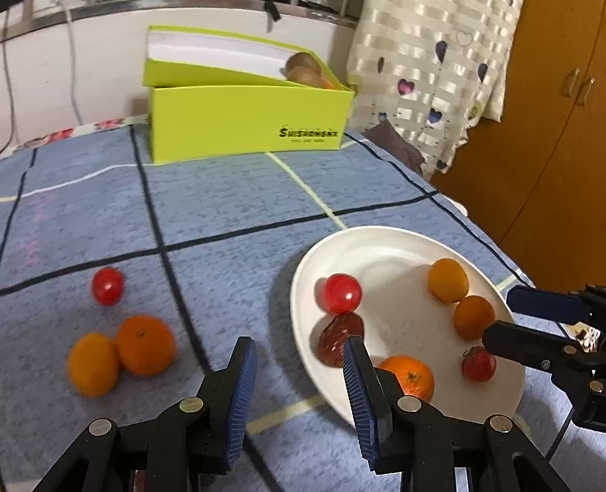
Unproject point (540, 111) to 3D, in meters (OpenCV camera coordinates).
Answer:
(0.723, -0.424, 0.678)

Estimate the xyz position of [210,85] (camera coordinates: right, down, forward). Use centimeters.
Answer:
(-10.3, -18.2, 30.6)

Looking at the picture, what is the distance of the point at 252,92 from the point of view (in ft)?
1.084

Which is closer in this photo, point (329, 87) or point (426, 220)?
point (426, 220)

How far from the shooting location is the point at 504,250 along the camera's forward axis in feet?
3.000

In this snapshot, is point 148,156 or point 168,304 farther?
point 148,156

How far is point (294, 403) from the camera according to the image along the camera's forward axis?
0.544 ft

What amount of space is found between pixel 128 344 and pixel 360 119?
2.363ft

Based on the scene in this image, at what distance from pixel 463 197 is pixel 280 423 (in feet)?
3.485

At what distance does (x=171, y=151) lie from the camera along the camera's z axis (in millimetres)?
335

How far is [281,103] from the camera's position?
361 mm

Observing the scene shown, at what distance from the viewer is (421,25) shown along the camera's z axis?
569mm

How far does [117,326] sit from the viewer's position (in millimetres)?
177

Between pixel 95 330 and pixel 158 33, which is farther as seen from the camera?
pixel 158 33

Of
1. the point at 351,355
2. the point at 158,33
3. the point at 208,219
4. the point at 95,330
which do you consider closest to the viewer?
the point at 351,355

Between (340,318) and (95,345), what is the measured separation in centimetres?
15.1

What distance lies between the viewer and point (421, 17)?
55.3cm

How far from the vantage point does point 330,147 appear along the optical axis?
449 millimetres

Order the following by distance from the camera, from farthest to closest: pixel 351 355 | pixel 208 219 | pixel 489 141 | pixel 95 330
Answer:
1. pixel 489 141
2. pixel 208 219
3. pixel 95 330
4. pixel 351 355

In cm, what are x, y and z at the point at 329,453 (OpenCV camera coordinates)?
(1.5, 11.6, 14.6)

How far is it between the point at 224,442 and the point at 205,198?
0.263 m

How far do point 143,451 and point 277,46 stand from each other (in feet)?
1.739

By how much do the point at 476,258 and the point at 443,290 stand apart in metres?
0.108
